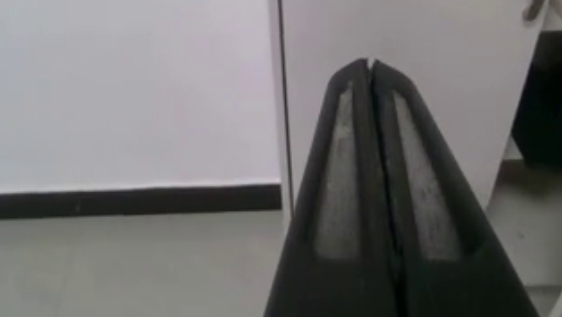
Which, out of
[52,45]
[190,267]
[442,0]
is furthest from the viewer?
[190,267]

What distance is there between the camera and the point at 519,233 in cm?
85.6

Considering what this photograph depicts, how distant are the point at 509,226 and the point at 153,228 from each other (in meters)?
0.592

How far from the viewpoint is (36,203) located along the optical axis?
1.046m

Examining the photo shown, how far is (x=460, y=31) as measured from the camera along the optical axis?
1.581 ft

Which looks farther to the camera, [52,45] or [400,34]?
[52,45]

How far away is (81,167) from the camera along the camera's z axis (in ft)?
3.263

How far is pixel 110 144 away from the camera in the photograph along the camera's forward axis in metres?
0.955

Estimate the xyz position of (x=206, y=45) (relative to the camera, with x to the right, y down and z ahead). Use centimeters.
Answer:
(-10.2, -15.6, 80.8)

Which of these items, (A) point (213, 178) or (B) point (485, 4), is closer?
(B) point (485, 4)

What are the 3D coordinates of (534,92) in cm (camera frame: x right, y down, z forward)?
(33.4, -8.7, 75.0)

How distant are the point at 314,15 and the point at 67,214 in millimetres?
752

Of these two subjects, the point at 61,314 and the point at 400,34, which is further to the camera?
the point at 61,314

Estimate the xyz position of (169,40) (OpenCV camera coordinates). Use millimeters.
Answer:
(-152, -162, 803)

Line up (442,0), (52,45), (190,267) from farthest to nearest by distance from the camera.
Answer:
(190,267), (52,45), (442,0)

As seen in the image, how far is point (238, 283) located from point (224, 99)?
306mm

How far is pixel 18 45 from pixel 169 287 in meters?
0.435

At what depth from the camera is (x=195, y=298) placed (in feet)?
3.173

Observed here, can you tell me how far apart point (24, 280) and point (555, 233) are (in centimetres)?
84.1

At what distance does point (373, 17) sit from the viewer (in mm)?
467

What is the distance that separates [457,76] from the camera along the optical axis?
520 millimetres

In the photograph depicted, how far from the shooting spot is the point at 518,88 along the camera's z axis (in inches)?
21.07

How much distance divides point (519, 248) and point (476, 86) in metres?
0.398
